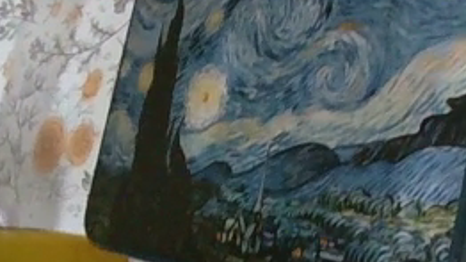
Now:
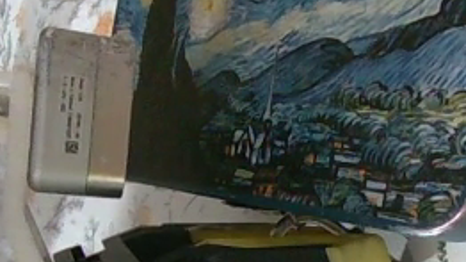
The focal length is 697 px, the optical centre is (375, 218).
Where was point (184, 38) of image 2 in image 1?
[179, 125]
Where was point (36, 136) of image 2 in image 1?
moved
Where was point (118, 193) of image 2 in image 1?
moved
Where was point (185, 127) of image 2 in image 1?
[182, 203]
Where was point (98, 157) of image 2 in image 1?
moved
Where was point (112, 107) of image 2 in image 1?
moved
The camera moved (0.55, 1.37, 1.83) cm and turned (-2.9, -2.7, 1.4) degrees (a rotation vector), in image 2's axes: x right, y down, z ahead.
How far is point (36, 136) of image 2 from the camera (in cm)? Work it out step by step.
Same point in image 1: it moved, so can't triangulate
Estimated depth ~ 17.3 cm
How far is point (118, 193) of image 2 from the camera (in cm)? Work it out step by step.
Same point in image 1: it moved, so can't triangulate
Estimated depth ~ 18.6 cm
